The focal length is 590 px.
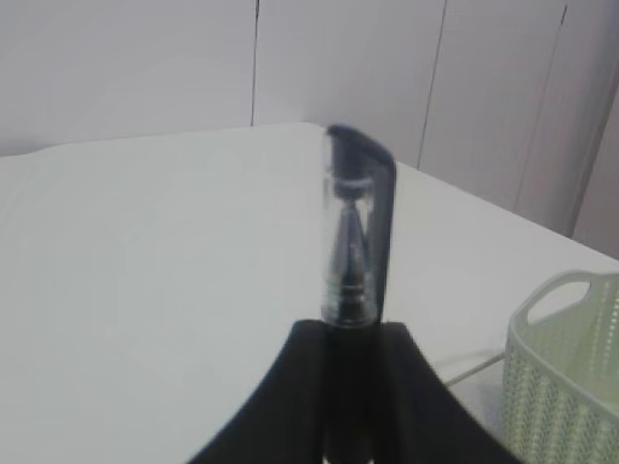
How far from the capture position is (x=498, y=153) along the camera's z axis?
4.064ft

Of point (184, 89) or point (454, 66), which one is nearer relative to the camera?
point (184, 89)

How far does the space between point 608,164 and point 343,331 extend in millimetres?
1515

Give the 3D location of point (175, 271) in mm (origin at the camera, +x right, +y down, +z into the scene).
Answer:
(-111, 33, 503)

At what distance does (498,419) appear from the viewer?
378mm

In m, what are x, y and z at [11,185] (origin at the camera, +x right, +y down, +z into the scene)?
(-0.303, -0.047, 0.626)

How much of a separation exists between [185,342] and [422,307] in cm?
19.0

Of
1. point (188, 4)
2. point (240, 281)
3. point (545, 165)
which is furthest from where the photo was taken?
point (545, 165)

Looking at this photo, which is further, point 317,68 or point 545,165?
point 545,165

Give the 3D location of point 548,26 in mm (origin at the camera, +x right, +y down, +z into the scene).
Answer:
(474, -409, 1155)

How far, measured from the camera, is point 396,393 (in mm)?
90

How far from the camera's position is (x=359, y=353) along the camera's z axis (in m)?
0.111

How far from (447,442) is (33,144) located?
2.478 ft

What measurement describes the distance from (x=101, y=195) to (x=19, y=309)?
0.683 ft

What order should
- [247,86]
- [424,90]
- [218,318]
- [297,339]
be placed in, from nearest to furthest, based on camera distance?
1. [297,339]
2. [218,318]
3. [247,86]
4. [424,90]

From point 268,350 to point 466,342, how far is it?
150 millimetres

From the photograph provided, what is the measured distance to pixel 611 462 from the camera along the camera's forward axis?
0.870 feet

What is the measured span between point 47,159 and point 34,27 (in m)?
0.147

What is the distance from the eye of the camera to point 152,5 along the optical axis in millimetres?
739

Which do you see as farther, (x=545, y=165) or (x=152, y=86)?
(x=545, y=165)

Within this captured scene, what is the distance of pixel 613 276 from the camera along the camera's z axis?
14.96 inches

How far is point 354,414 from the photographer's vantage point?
0.376 ft

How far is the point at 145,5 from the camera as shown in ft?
2.410
